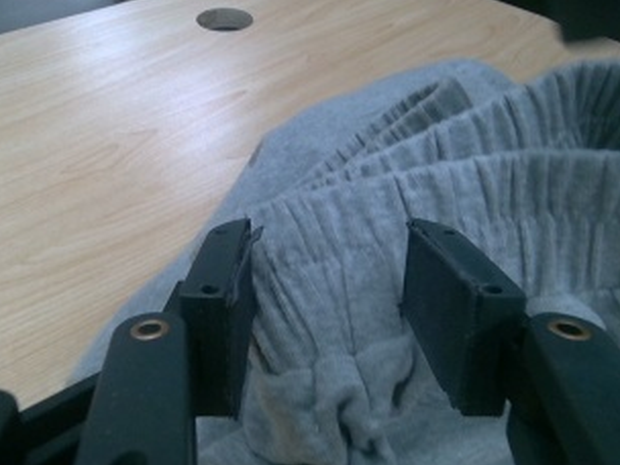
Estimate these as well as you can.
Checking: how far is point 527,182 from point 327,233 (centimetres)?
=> 6
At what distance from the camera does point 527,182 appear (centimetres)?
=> 13
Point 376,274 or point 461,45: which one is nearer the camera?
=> point 376,274
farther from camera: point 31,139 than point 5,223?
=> Yes.
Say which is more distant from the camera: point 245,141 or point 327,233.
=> point 245,141
